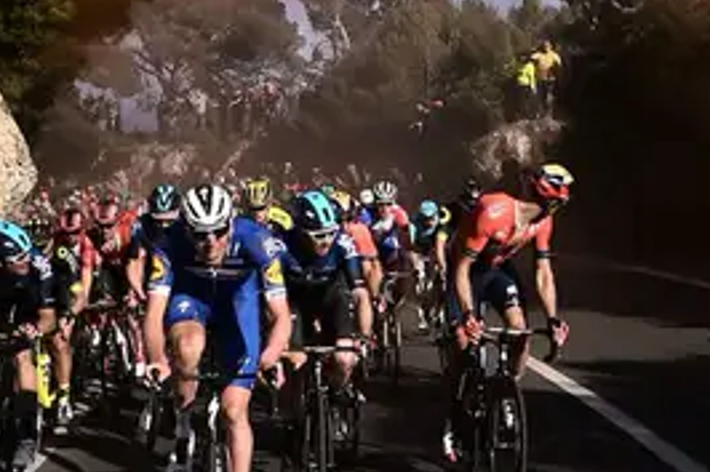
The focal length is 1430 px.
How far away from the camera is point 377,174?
64423 millimetres

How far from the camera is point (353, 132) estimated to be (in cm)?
6763

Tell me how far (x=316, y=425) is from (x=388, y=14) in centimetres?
6244

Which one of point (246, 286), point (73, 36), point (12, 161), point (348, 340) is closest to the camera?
point (246, 286)

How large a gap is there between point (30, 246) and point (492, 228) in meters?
2.83

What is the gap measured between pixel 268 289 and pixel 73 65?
69.2ft

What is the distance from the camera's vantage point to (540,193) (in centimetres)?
810

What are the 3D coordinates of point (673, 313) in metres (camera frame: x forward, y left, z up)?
(19.75, -4.41, -1.08)

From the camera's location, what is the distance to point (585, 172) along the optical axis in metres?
37.7

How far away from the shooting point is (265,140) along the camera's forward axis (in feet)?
237

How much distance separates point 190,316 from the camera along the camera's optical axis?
718cm

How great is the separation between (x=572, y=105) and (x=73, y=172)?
28202mm

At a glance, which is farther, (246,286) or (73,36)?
(73,36)

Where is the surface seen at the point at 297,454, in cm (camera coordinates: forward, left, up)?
(907, 35, -134)

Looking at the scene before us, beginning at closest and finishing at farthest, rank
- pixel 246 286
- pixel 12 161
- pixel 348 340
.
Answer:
pixel 246 286
pixel 348 340
pixel 12 161

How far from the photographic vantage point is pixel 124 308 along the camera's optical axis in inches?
505

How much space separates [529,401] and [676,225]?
72.3 ft

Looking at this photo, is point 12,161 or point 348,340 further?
point 12,161

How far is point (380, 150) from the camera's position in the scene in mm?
66626

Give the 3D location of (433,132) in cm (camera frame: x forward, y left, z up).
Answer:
(6064, -334, 441)

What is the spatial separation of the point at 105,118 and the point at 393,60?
13091mm

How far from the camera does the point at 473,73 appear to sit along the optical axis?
57.8 m

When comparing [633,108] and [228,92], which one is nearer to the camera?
[633,108]
